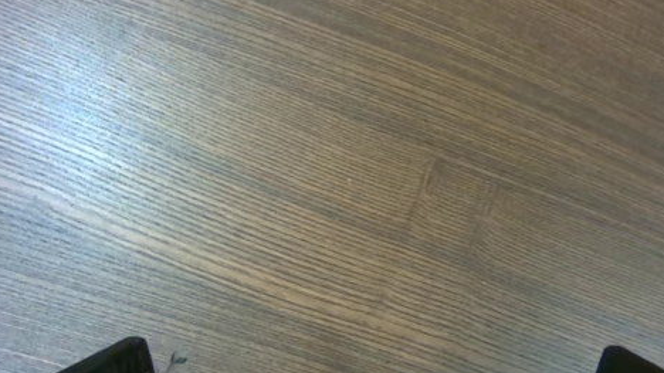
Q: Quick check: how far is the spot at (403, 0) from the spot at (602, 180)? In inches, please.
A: roughly 5.9 inches
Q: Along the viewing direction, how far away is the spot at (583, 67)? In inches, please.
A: roughly 10.1 inches
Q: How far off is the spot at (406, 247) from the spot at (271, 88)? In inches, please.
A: roughly 4.1 inches
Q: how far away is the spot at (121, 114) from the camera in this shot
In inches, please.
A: roughly 9.0 inches
